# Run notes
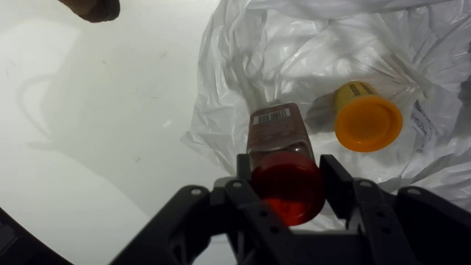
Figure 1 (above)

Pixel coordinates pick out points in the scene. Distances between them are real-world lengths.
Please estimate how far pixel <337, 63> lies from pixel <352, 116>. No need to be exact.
about 6 cm

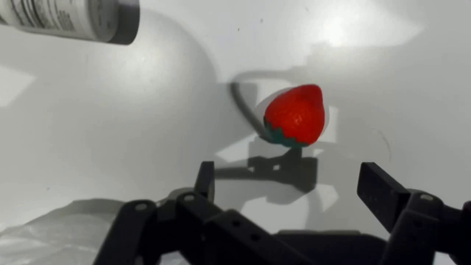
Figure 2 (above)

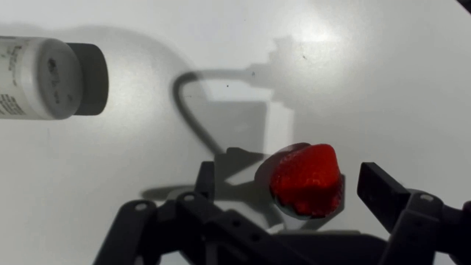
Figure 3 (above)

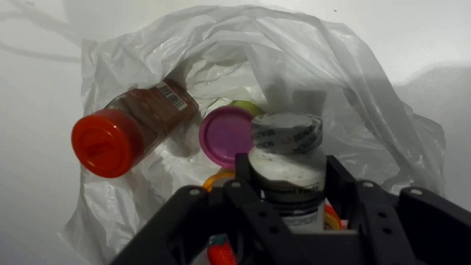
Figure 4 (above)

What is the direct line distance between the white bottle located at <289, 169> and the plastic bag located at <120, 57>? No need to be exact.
about 16 cm

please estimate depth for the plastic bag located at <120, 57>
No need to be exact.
about 21 cm

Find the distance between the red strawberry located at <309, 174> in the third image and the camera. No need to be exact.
about 16 cm

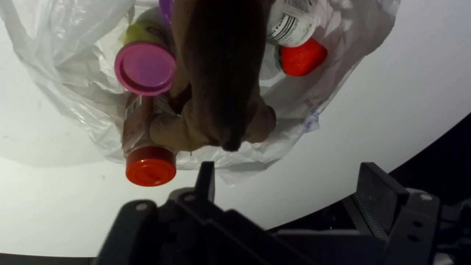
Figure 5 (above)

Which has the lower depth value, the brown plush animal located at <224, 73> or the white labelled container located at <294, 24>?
the brown plush animal

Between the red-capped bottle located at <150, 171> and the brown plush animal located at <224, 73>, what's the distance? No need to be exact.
about 14 cm

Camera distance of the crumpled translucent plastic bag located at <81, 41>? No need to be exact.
about 20 cm

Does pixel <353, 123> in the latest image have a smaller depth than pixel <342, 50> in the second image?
no

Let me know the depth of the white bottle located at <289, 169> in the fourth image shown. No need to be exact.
about 14 cm

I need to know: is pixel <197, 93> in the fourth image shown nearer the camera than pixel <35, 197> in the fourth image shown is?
yes

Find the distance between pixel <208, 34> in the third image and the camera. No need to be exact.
about 18 cm

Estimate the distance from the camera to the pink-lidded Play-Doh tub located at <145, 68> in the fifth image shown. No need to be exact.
about 23 cm

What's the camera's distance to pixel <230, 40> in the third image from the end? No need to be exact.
about 18 cm

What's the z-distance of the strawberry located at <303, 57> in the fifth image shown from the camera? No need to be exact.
about 27 cm

